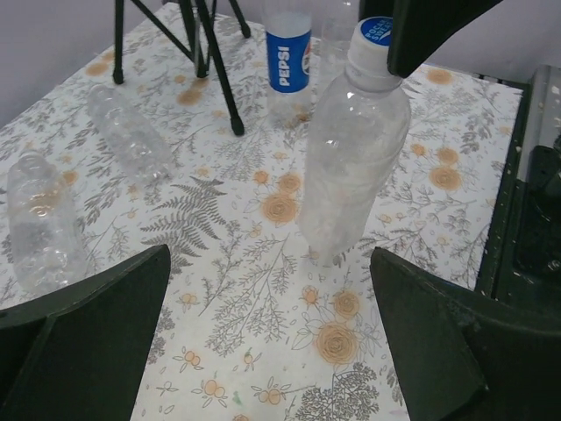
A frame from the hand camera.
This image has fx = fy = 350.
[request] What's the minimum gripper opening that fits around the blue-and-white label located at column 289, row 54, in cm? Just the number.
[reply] 5
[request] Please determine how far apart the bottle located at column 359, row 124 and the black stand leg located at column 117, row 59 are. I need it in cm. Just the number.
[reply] 50
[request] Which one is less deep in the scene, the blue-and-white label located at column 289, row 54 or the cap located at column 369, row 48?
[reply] cap
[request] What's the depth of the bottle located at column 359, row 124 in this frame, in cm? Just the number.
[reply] 20
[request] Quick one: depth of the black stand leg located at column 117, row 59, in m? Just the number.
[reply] 0.55
